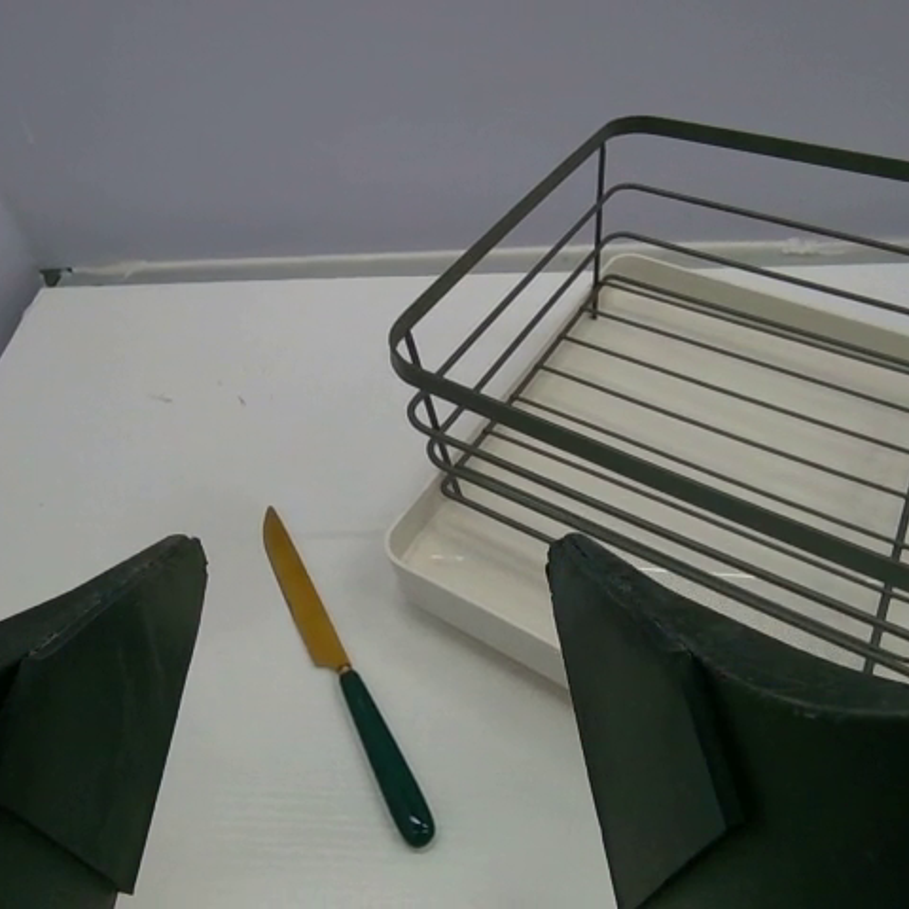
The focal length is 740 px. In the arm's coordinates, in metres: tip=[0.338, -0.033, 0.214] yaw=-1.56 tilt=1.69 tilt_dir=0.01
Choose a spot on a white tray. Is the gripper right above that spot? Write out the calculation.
White tray: pixel (470, 569)
Where the gripper would land: (413, 868)
Offset right in the picture ≈ 0.029 m
Offset up in the picture ≈ 0.124 m
Picture right, in the arm's axes = (cos(yaw), sin(yaw)) = (cos(-1.56), sin(-1.56)) = (0.011, -1.000)
Picture up, in the arm's axes = (-sin(yaw), cos(yaw)) = (1.000, 0.011)
Move = offset right × picture right + offset up × picture up = 0.029 × (0.011, -1.000) + 0.124 × (1.000, 0.011) = (0.124, -0.028) m
New position = tip + move = (0.338, -0.033) + (0.124, -0.028) = (0.462, -0.061) m
Distance to move = √(0.124² + (-0.028)²) = 0.127 m
Lined up (within 0.02 m)? 0.127 ≥ 0.02, so no
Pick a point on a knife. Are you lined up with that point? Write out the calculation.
Knife: pixel (404, 800)
Where the gripper would land: (413, 868)
Offset right in the picture ≈ -0.004 m
Offset up in the picture ≈ 0.022 m
Picture right, in the arm's axes = (cos(yaw), sin(yaw)) = (cos(-1.56), sin(-1.56)) = (0.011, -1.000)
Picture up, in the arm's axes = (-sin(yaw), cos(yaw)) = (1.000, 0.011)
Move = offset right × picture right + offset up × picture up = -0.004 × (0.011, -1.000) + 0.022 × (1.000, 0.011) = (0.022, 0.004) m
New position = tip + move = (0.338, -0.033) + (0.022, 0.004) = (0.360, -0.029) m
Distance to move = √(0.022² + 0.004²) = 0.022 m
Lined up (within 0.02 m)? 0.022 ≥ 0.02, so no
